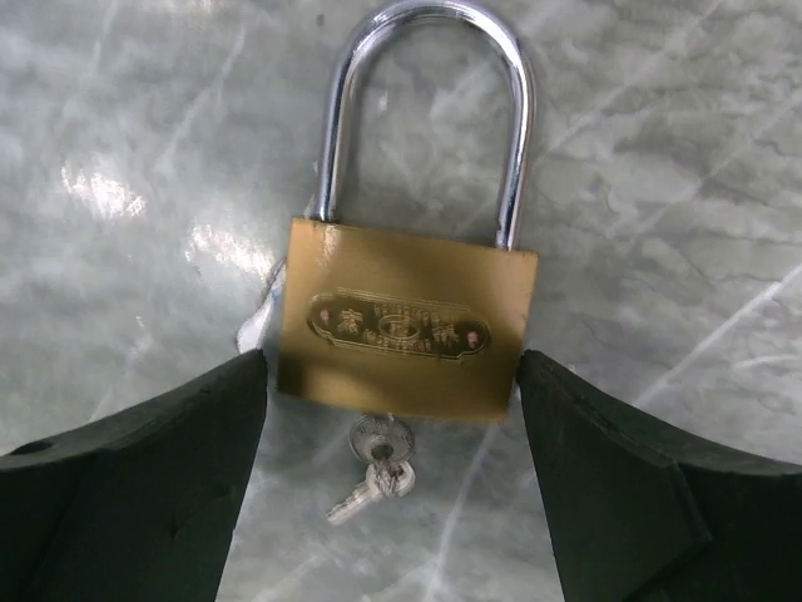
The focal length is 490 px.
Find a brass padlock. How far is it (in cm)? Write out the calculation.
Pixel: (405, 325)
Endpoints: (316, 198), (517, 215)
Apparent size = √((517 - 316)² + (215 - 198)²) = 202 px
Physical size ≈ 5.7 cm
Depth = focal length × physical size / apparent size = 490 × 5.7 / 202 = 13.8 cm
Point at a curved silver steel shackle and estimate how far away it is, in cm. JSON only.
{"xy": [371, 34], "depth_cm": 13.0}
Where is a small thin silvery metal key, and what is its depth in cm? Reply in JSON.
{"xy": [385, 482], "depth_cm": 16.2}
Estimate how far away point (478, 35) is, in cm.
13.0
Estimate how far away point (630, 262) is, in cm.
14.4
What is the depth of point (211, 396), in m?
0.106
